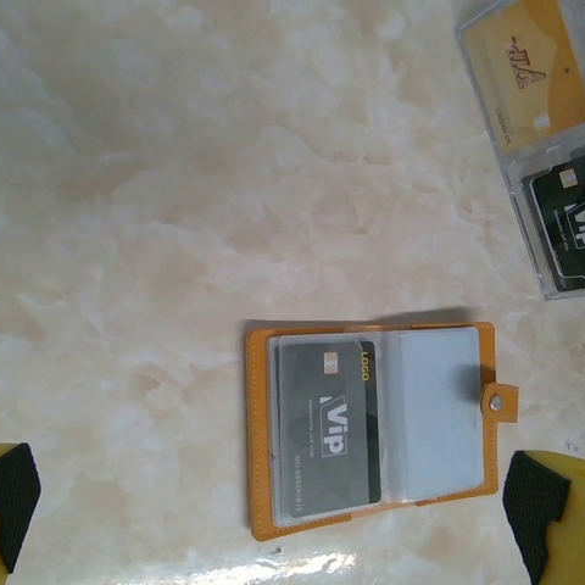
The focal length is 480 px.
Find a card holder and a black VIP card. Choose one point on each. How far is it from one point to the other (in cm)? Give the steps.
Card holder: pixel (374, 419), depth ≈ 25.8 cm
Black VIP card: pixel (328, 390), depth ≈ 25.0 cm
Gap across the image ≈ 3.1 cm
Depth gap = 25.8 − 25.0 = 0.8 cm
Total distance = √(gap across the image² + depth gap²) = √(3.1² + 0.8²) = 3.2 cm
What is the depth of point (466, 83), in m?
0.321
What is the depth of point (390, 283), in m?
0.284
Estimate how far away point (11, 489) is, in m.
0.087
